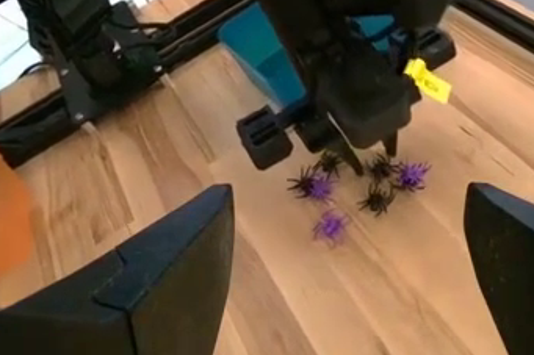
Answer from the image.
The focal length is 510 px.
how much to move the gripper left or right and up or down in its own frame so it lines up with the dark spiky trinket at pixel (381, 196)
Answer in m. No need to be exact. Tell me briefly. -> Shift 0.05 metres to the right and 0.16 metres down.
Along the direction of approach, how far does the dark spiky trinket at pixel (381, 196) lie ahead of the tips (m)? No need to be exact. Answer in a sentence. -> Along the tool axis, the dark spiky trinket at pixel (381, 196) sits beyond the tool tip by 0.29 metres.
